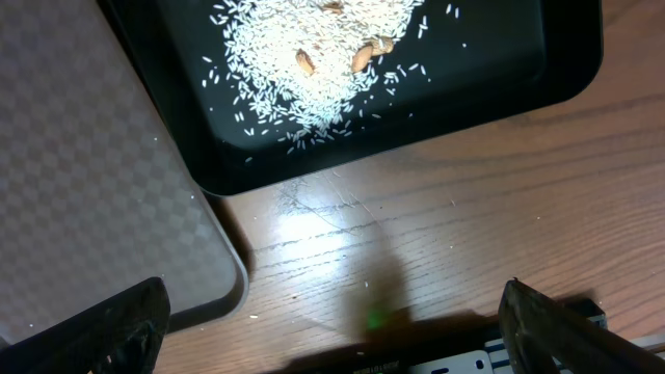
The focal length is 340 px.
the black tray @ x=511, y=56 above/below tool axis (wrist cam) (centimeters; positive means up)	5.6
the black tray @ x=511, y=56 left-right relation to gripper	right
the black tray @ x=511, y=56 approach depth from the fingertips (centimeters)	18.3
